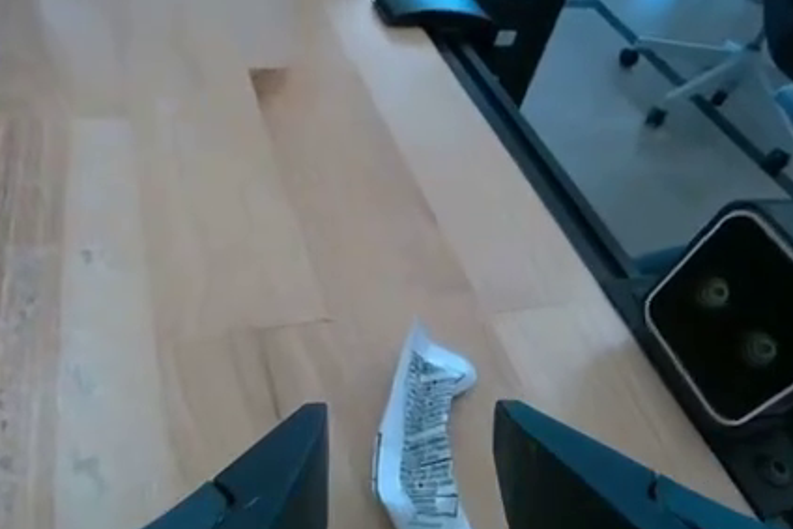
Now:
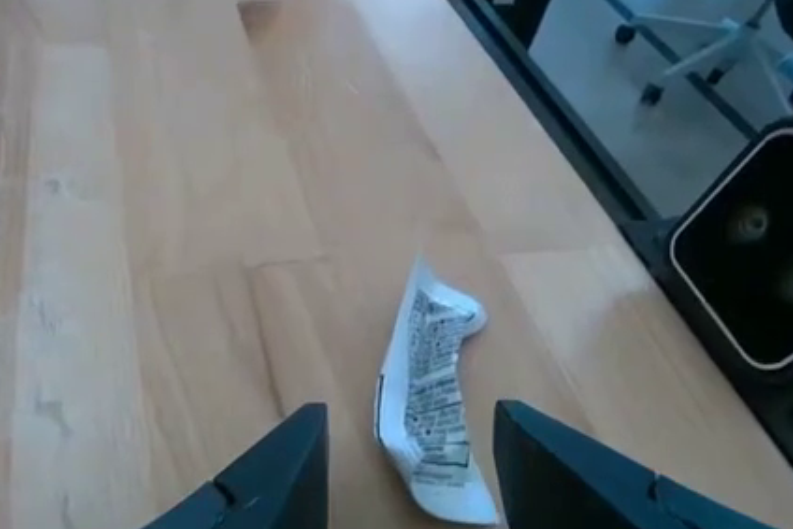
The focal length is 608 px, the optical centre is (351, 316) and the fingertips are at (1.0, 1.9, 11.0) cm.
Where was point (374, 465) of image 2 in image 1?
[371, 516]
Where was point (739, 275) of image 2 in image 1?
[705, 337]
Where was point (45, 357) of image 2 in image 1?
[82, 419]
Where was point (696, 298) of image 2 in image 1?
[668, 356]
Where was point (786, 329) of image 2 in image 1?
[746, 389]
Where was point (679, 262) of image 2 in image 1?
[654, 322]
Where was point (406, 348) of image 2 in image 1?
[402, 407]
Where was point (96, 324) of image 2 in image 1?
[126, 387]
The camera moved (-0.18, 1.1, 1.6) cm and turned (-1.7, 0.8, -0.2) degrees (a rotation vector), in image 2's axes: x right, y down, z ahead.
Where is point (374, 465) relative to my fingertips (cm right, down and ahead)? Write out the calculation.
Match in image 1: (371, 516)
Lens distortion: small
Without the rotation = (371, 516) rotated by (1.7, -0.8, 0.2) degrees = (362, 496)
Parallax in y = 496 - 465 = 31 px
Pixels from centre = 496 - 316 = 180 px
Depth = (focal length · move down - pixels from centre · move ahead) / parallax = (608 · 1.1 - 180 · 1.6) / 31 = (668.8 - 288) / 31 = 380.8 / 31 = 12.3 cm
Right of the camera = (x - centre x) · depth / focal length = (374 - 351) · 12.3 / 608 = 0.5 cm
Down from the camera = (y - centre y) · depth / focal length = (465 - 316) · 12.3 / 608 = 3.0 cm
From the fingertips = (right, down, depth) - fingertips = (0.5, 3.0, 12.3) - (1.0, 1.9, 11.0) = (-0.5, 1.1, 1.3) cm
Would closing now pinch that exact spot? maybe
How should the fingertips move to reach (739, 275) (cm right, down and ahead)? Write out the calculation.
Match in image 1: (705, 337)
Lens distortion: small
Without the rotation = (705, 337) rotated by (1.7, -0.8, 0.2) degrees = (693, 320)
Parallax in x = 693 - 739 = -46 px
Pixels from centre = 693 - 351 = 342 px
Depth = (focal length · move right - pixels from centre · move ahead) / parallax = (608 · (-0.18) - 342 · 1.6) / (-46) = (-109.44 - 547.2) / (-46) = -656.64 / (-46) = 14.3 cm
Right of the camera = (x - centre x) · depth / focal length = (739 - 351) · 14.3 / 608 = 9.1 cm
Down from the camera = (y - centre y) · depth / focal length = (275 - 316) · 14.3 / 608 = -1.0 cm
From the fingertips = (right, down, depth) - fingertips = (9.1, -1.0, 14.3) - (1.0, 1.9, 11.0) = (8.1, -2.9, 3.3) cm
Would closing now pinch that exact spot? no
